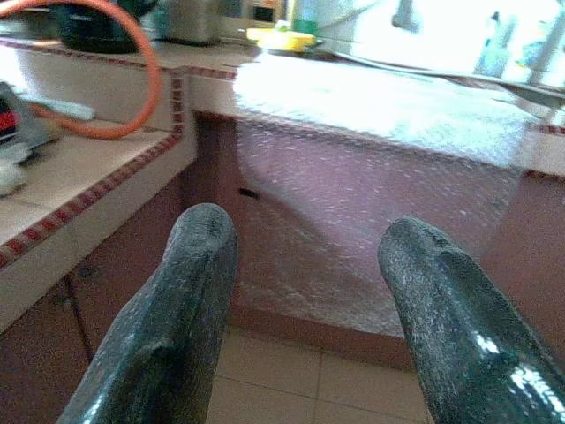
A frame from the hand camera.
Which has the larger depth value, pixel [479, 208] or pixel [430, 384]? Tell me briefly.

Pixel [479, 208] is deeper.

Pixel [187, 139] or pixel [402, 233]: which one is farther away from the camera? Tell me briefly.

That would be pixel [187, 139].

What's the range from the camera to pixel [455, 181]? No need to be exact. Tell me briefly.

Looks like 594 mm.

